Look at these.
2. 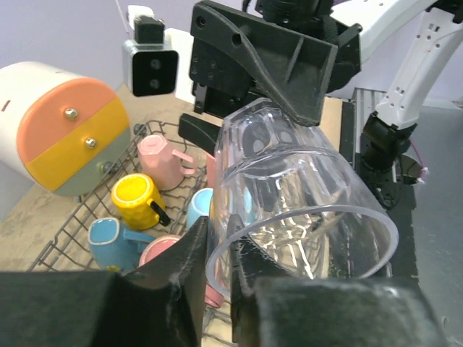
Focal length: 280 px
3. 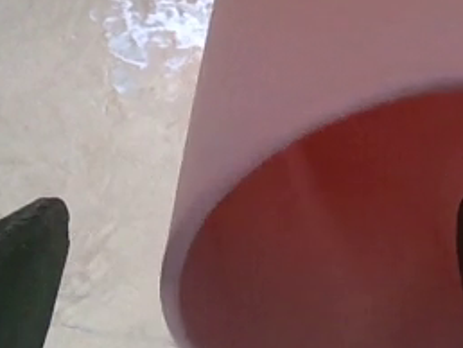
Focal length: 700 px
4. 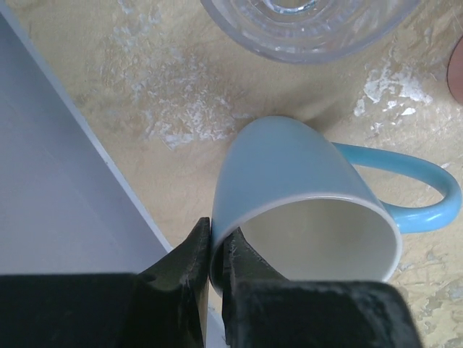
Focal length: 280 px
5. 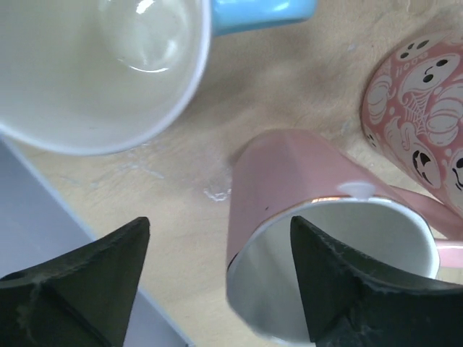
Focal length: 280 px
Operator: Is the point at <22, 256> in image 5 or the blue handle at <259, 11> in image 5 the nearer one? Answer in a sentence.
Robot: Between the point at <22, 256> in image 5 and the blue handle at <259, 11> in image 5, the one that comes first in depth is the blue handle at <259, 11> in image 5.
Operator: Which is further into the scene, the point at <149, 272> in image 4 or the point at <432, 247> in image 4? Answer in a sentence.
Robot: Measured from the camera, the farther of the point at <149, 272> in image 4 and the point at <432, 247> in image 4 is the point at <432, 247> in image 4.
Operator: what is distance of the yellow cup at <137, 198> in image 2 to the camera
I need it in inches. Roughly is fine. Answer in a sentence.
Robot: The range from the camera to the yellow cup at <137, 198> in image 2 is 21 in.
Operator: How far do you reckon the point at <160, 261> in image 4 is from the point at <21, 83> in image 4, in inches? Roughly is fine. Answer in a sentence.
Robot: Taking depth into account, the point at <160, 261> in image 4 and the point at <21, 83> in image 4 are 8 in apart.
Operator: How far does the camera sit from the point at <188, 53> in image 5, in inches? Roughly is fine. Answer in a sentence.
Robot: The range from the camera to the point at <188, 53> in image 5 is 7 in.
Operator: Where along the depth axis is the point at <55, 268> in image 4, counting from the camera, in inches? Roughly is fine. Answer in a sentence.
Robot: In camera coordinates, the point at <55, 268> in image 4 has a depth of 8 in.
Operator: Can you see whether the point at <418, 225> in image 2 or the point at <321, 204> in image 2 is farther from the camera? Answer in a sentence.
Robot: Comparing the point at <418, 225> in image 2 with the point at <321, 204> in image 2, the object at greater depth is the point at <418, 225> in image 2.
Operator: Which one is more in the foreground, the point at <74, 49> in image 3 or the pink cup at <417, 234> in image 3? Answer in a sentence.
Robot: Of the point at <74, 49> in image 3 and the pink cup at <417, 234> in image 3, nearest the camera position is the pink cup at <417, 234> in image 3.
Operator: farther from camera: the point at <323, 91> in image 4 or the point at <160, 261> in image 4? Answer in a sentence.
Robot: Of the point at <323, 91> in image 4 and the point at <160, 261> in image 4, the one farther from the camera is the point at <323, 91> in image 4.
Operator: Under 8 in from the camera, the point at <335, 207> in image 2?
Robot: yes
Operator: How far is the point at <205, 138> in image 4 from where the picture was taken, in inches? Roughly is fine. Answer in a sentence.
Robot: The point at <205, 138> in image 4 sits 8 in from the camera.
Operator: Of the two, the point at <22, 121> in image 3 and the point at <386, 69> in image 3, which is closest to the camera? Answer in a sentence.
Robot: Between the point at <22, 121> in image 3 and the point at <386, 69> in image 3, the one that comes first in depth is the point at <386, 69> in image 3.
